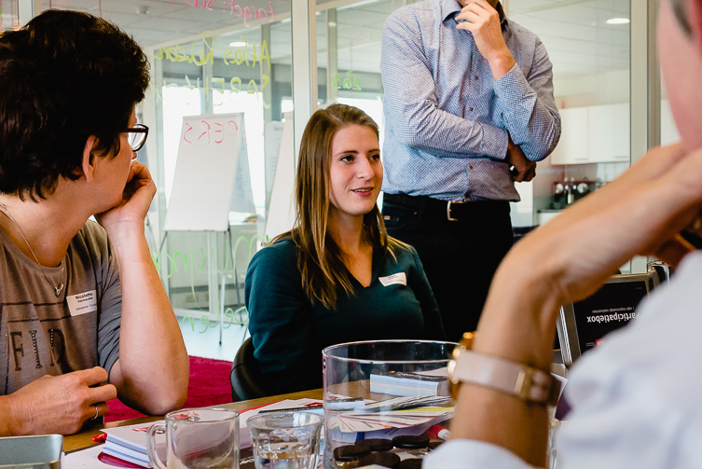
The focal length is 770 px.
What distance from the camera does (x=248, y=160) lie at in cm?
405

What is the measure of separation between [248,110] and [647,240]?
3.49 meters

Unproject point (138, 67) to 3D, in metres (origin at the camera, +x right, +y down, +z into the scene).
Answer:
(-0.46, -0.36, 1.69)

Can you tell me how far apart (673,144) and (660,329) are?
34 cm

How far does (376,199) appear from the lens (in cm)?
249

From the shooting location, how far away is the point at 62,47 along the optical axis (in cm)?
157

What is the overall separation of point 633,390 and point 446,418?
2.21 ft

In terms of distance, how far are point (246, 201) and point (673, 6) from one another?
370 cm

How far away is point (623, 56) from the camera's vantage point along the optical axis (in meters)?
5.02

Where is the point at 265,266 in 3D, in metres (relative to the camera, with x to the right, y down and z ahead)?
(-0.24, 0.09, 2.22)

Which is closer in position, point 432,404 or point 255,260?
point 432,404

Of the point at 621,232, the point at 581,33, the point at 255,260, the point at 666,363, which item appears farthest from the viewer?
the point at 581,33

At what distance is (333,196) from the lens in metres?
2.50

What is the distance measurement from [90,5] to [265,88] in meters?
1.00

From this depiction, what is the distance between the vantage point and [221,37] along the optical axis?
12.4 ft

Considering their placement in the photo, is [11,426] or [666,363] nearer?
[666,363]

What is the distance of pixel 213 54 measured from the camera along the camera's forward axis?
3828 millimetres

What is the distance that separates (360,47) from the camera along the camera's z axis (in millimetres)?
3965

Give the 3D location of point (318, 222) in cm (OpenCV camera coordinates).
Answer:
(-10, -4, 240)

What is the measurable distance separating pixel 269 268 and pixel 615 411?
5.99 feet

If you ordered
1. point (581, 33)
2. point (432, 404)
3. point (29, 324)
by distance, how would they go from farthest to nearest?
point (581, 33), point (29, 324), point (432, 404)

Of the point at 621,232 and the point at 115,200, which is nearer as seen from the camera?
the point at 621,232

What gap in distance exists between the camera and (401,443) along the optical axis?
41.8 inches
